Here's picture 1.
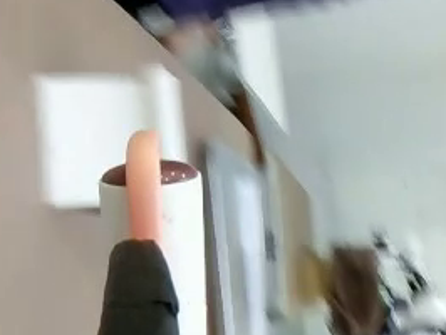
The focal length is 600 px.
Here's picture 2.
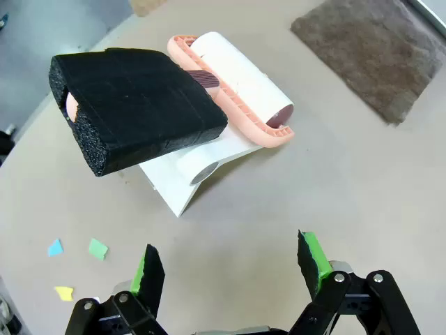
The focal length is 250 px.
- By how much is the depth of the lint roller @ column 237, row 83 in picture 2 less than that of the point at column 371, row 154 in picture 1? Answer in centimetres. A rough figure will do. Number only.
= 400
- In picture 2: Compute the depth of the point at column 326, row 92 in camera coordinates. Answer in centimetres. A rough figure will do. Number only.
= 24
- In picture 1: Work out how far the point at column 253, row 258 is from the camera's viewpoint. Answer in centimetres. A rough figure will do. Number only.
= 113
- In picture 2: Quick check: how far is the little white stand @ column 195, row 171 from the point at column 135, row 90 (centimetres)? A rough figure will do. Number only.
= 6
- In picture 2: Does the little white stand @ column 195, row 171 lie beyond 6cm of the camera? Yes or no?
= yes
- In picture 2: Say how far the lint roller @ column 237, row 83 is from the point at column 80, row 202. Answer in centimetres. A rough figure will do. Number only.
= 22
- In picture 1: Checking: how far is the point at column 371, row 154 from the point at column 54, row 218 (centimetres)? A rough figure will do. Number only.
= 391
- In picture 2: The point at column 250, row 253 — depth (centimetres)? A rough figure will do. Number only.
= 23
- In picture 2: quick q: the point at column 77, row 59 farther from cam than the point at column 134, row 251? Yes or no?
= no
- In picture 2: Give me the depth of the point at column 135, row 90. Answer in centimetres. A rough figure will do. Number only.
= 12
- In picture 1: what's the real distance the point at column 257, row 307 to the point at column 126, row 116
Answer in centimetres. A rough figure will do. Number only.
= 72
